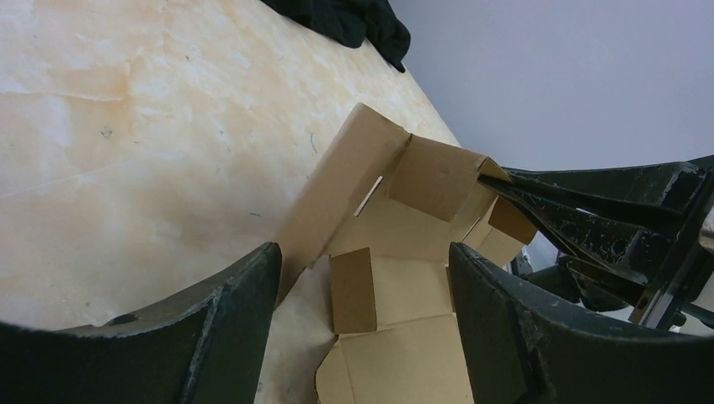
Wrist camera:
Distance from point [604, 225] to point [226, 316]?
[A] 17.1cm
[B] 11.5cm
-> A
Could you estimate how far point [562, 342] is from the camera?
[A] 11.5cm
[B] 1.8cm
[C] 3.3cm
[D] 6.2cm
-> D
please estimate depth for point [22, 103]
[A] 57.1cm
[B] 28.6cm
[C] 14.4cm
-> C
How far away does point [373, 235] sit from the point where this was shot?
[A] 11.4cm
[B] 24.6cm
[C] 53.0cm
-> B
Please report the distance between the lens and point [226, 316].
[A] 4.7cm
[B] 9.0cm
-> B
Using depth, how far is point [373, 235] from point [251, 197]?
[A] 4.0cm
[B] 8.3cm
-> B
